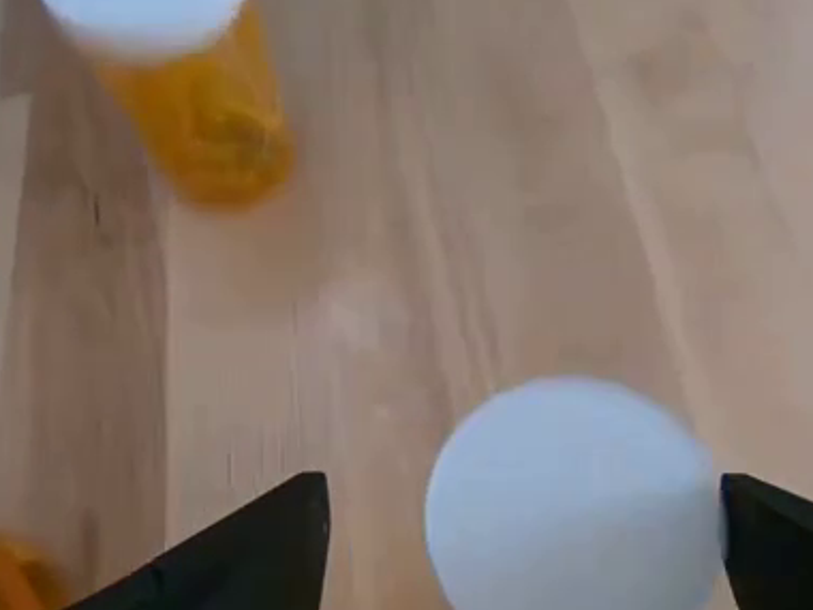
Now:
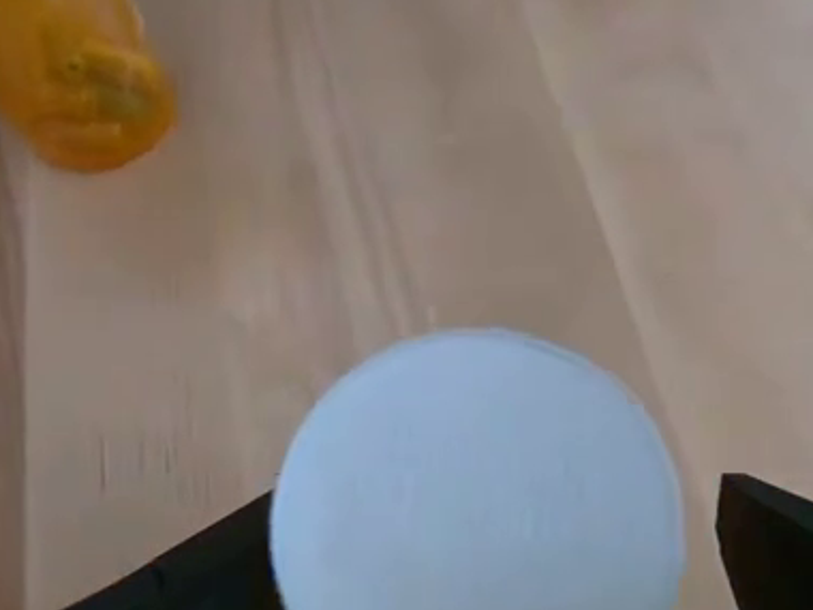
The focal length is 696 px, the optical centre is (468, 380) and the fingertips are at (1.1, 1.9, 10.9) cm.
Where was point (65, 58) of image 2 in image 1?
[211, 117]
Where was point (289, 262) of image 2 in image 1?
[388, 296]
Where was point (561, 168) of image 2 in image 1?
[624, 233]
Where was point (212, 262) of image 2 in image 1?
[323, 293]
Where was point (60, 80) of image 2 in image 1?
[206, 135]
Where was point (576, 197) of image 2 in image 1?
[635, 260]
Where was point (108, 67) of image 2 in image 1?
[245, 126]
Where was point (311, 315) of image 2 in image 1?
[404, 342]
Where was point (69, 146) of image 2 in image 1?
[209, 191]
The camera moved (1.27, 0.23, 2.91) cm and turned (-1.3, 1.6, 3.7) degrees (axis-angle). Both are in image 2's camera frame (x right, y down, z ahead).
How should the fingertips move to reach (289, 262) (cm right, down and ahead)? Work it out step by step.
In image 1: (388, 296)
Lens distortion: small
With the camera's turn undone = (388, 296) rotated by (1.3, -1.6, -3.7) degrees = (362, 286)
Shift in x = 362 - 289 = 73 px
Pixels from centre = 362 - 468 = -106 px
Depth = (focal length * move right - pixels from centre * move ahead) / shift = (696 * 1.27 - (-106) * 2.91) / 73 = (883.92 - (-308.46)) / 73 = 1192.38 / 73 = 16.3 cm
Right of the camera = (x - centre x) * depth / focal length = (289 - 468) * 16.3 / 696 = -4.2 cm
Down from the camera = (y - centre y) * depth / focal length = (262 - 380) * 16.3 / 696 = -2.8 cm
From the fingertips = (right, down, depth) - fingertips = (-4.2, -2.8, 16.3) - (1.1, 1.9, 10.9) = (-5.3, -4.7, 5.4) cm
If I closed now, would that point be between the fingertips? no
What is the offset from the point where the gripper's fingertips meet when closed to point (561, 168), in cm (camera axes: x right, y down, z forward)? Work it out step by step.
In image 1: (624, 233)
Lens distortion: small
With the camera's turn undone = (624, 233) rotated by (1.3, -1.6, -3.7) degrees = (594, 208)
Shift in y = 208 - 168 = 40 px
Pixels from centre = 208 - 380 = -172 px
Depth = (focal length * move down - pixels from centre * move ahead) / shift = (696 * 0.23 - (-172) * 2.91) / 40 = (160.08 - (-500.52)) / 40 = 660.6 / 40 = 16.5 cm
Right of the camera = (x - centre x) * depth / focal length = (561 - 468) * 16.5 / 696 = 2.2 cm
Down from the camera = (y - centre y) * depth / focal length = (168 - 380) * 16.5 / 696 = -5.0 cm
From the fingertips = (right, down, depth) - fingertips = (2.2, -5.0, 16.5) - (1.1, 1.9, 10.9) = (1.1, -6.9, 5.6) cm
If I closed now, would that point be between the fingertips? no
